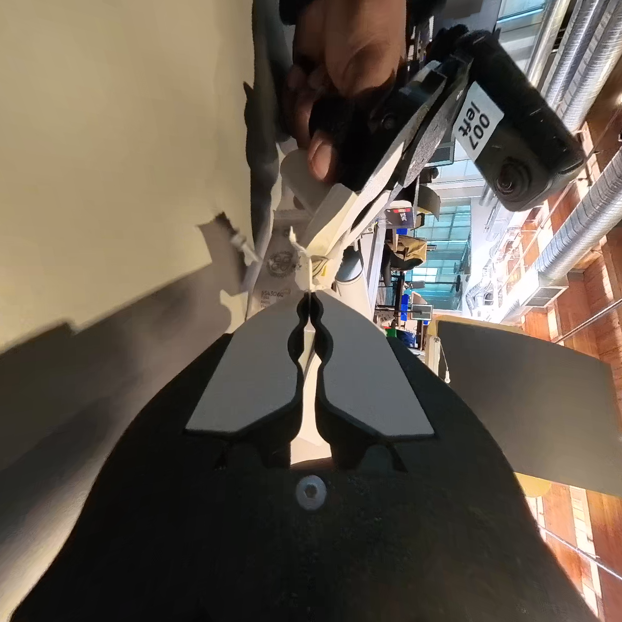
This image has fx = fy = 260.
the depth at the spot at pixel (32,276)? I need it in inches.
=> 3.0 inches
Answer this for the image: the spot at pixel (8,406) closer to the camera than the spot at pixel (621,565)? True or false?
=> True
Less than 240 inches from the camera: is that where the spot at pixel (530,289) is? True or false?
=> True
Please give distance of the spot at pixel (346,298) from the spot at pixel (32,276). I need it in inches.
=> 12.7 inches
Please tell me the depth of the spot at pixel (170,305) as seen from the camera. I need it in inches.
=> 4.7 inches
Along the viewing direction, how far away is the spot at pixel (346,298)? I need it in inches.
=> 14.6 inches
8 inches: is the spot at pixel (143,404) farther than that from the camera? True or false?
=> False
